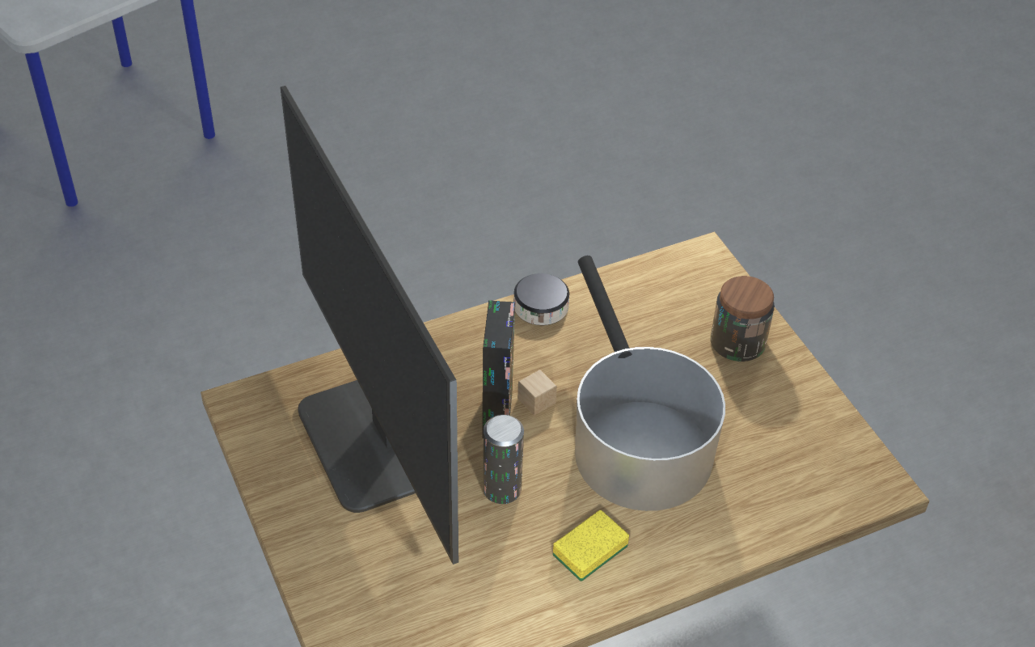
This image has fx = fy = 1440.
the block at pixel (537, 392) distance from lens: 6.7 ft
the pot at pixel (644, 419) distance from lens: 6.8 ft
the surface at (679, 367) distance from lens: 6.6 ft
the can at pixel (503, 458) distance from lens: 6.2 ft
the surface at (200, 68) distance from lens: 11.1 ft
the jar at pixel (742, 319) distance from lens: 6.9 ft
